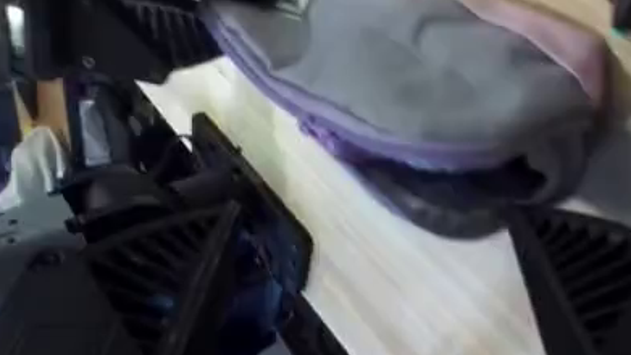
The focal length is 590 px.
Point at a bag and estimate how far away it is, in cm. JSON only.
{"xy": [441, 83], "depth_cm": 21.9}
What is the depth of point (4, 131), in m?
2.48
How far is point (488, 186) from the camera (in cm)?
22.7
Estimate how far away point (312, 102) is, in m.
0.24
